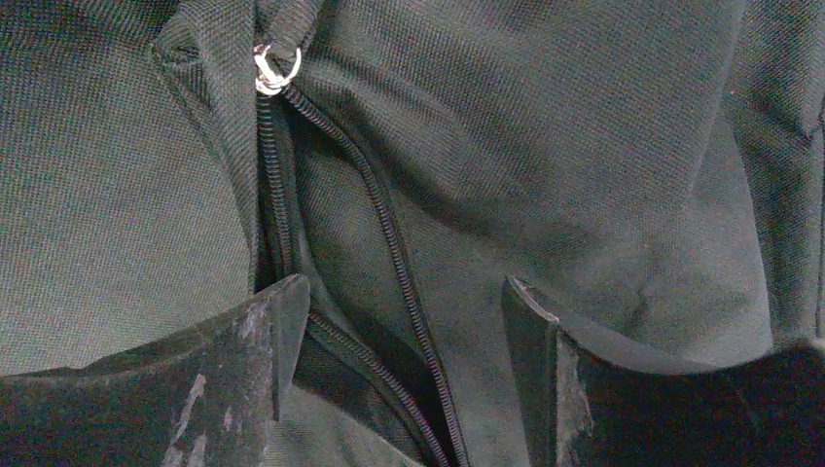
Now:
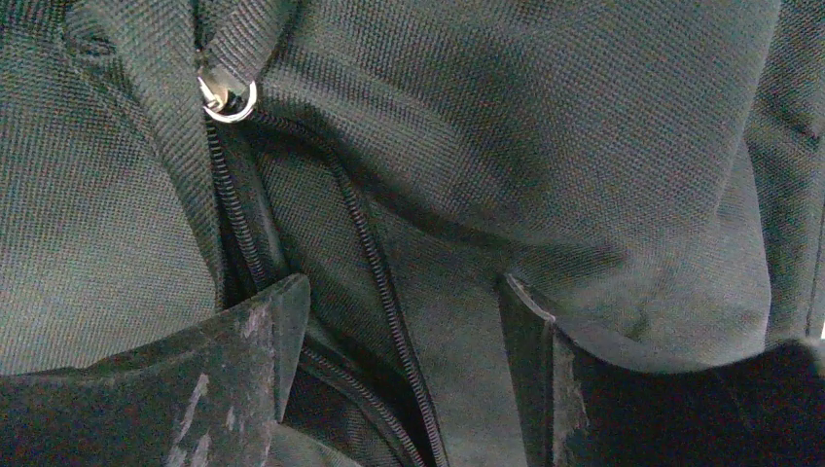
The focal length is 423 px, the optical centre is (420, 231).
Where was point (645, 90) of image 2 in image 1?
[626, 89]
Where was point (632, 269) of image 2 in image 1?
[625, 251]
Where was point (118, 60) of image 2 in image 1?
[196, 67]
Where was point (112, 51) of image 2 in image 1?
[191, 59]
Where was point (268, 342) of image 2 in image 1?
on the gripper
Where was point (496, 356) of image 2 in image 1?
[503, 331]
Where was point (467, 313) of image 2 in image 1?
[476, 289]
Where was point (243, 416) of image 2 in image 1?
on the gripper
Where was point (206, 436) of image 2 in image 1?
on the gripper
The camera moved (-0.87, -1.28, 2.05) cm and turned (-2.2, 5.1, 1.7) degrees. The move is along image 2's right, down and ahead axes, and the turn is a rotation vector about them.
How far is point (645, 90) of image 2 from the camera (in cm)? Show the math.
Match in image 1: (626, 89)
Lens distortion: small
Without the rotation = (626, 89) rotated by (2.2, -5.1, -1.7) degrees = (579, 71)
Disparity in x = 579 − 645 = -66 px
Pixels from centre = 579 − 420 = 159 px
Depth = (focal length × move right − pixels from centre × move ahead) ÷ disparity = (423 × (-0.87) − 159 × 2.05) ÷ (-66) = (-368.01 − 325.95) ÷ (-66) = -693.96 ÷ (-66) = 10.5 cm
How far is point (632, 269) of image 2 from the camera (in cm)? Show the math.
Match in image 1: (625, 251)
Lens distortion: small
Without the rotation = (625, 251) rotated by (2.2, -5.1, -1.7) degrees = (580, 229)
Disparity in x = 580 − 632 = -52 px
Pixels from centre = 580 − 420 = 160 px
Depth = (focal length × move right − pixels from centre × move ahead) ÷ disparity = (423 × (-0.87) − 160 × 2.05) ÷ (-52) = (-368.01 − 328) ÷ (-52) = -696.01 ÷ (-52) = 13.4 cm
